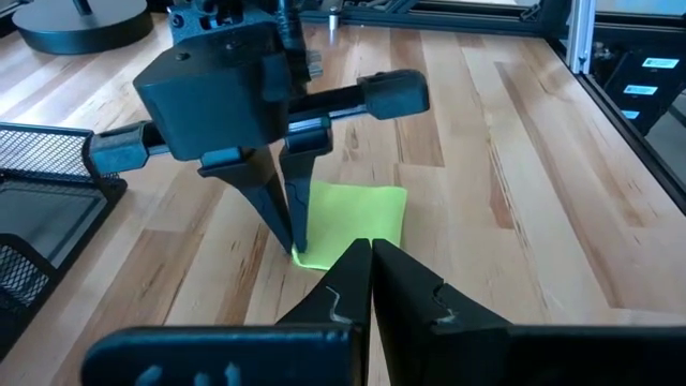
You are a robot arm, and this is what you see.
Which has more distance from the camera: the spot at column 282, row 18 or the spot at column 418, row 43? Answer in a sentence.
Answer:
The spot at column 418, row 43 is further.
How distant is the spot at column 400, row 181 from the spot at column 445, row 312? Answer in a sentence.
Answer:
They're about 239 mm apart.
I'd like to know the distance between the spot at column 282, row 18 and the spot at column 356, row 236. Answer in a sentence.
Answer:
That's roughly 148 mm.
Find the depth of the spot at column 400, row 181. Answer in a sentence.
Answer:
The depth is 297 mm.
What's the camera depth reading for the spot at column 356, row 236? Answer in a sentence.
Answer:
The camera is 252 mm from the spot at column 356, row 236.
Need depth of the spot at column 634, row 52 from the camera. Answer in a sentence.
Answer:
Its depth is about 516 mm.
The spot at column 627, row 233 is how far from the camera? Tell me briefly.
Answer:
Somewhere near 266 mm.
